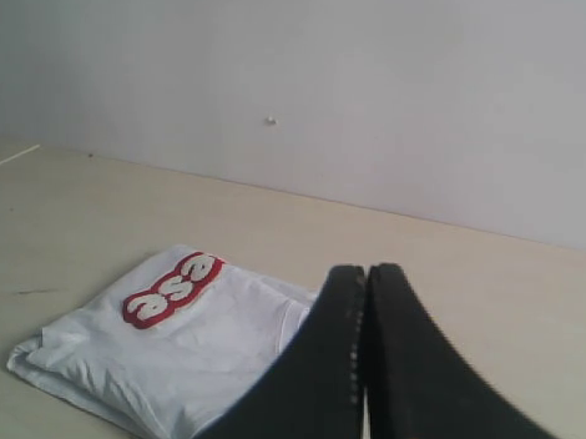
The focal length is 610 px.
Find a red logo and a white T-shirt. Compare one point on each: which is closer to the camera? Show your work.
Red logo: pixel (182, 284), depth ~ 70.4 cm
White T-shirt: pixel (166, 349), depth ~ 63.1 cm
Comparison: 63.1 < 70.4
Answer: white T-shirt
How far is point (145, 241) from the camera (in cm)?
84.0
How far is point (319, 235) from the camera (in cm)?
86.3
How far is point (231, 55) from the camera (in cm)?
86.1
